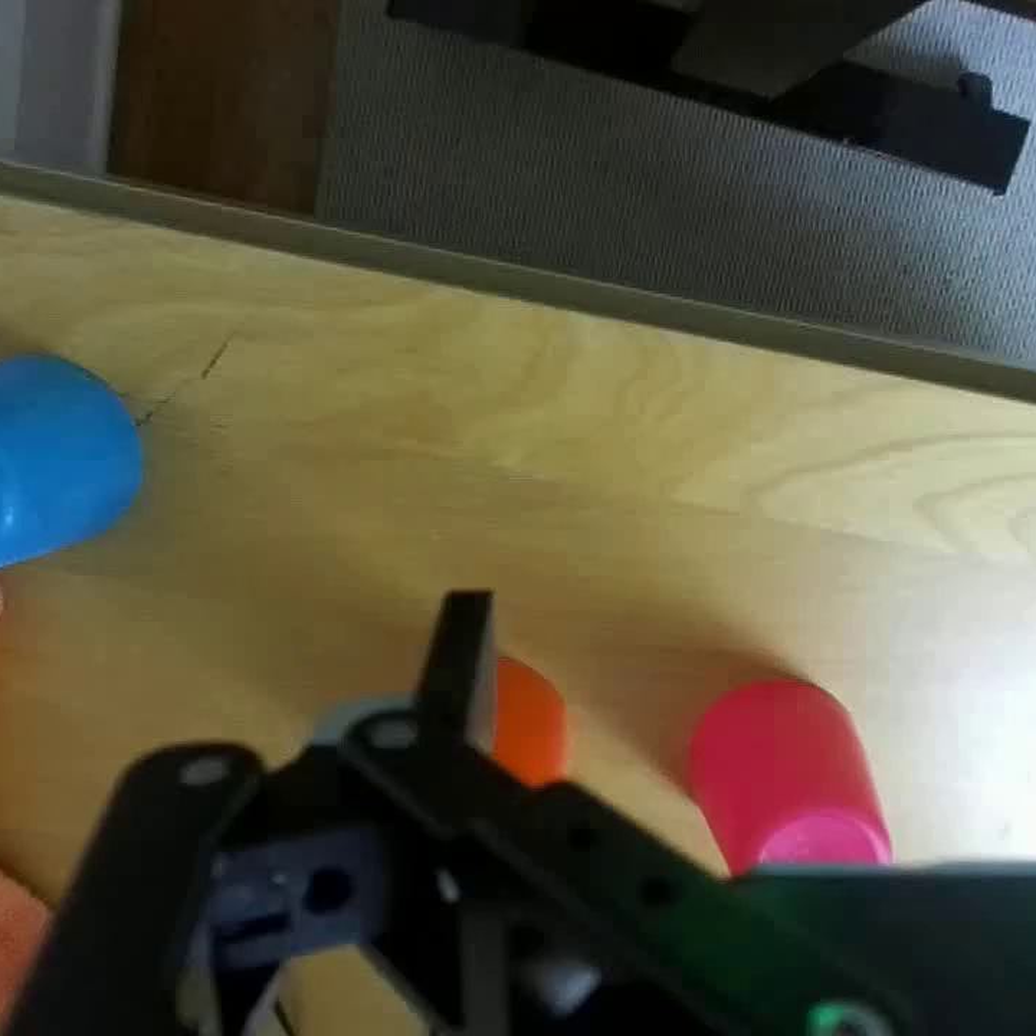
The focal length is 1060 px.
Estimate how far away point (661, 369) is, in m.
0.414
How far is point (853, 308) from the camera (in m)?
1.165
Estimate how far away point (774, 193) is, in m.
1.133
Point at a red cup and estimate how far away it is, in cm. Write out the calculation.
Location: (780, 782)
Edge pixels: (699, 808), (867, 760)
Span in the image = √((867 − 699)² + (808 − 760)²) = 175 px
Physical span ≈ 6.8 cm
Distance = focal length × physical span / span in the image = 1060 × 6.8 / 175 = 41.2 cm
